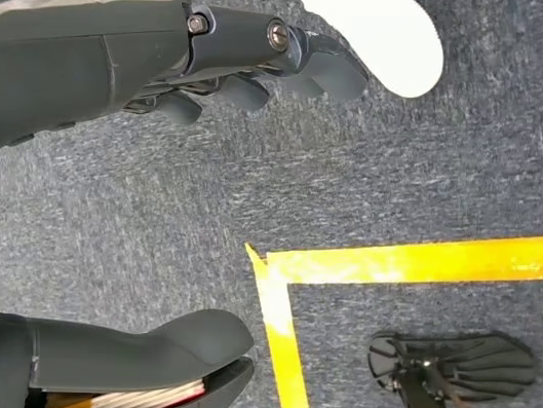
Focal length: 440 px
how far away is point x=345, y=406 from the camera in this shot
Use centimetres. Point x=345, y=406 sits about 83.9 centimetres away.
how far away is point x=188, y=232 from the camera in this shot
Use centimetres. Point x=188, y=232 sits about 93.7 centimetres away.
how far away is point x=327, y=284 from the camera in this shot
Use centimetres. Point x=327, y=284 sits about 80.3 centimetres away.
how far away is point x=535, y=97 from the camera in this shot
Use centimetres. Point x=535, y=97 sits about 59.7 centimetres away.
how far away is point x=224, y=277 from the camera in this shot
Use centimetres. Point x=224, y=277 sits about 91.4 centimetres away.
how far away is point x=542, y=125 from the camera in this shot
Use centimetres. Point x=542, y=125 sits about 60.1 centimetres away.
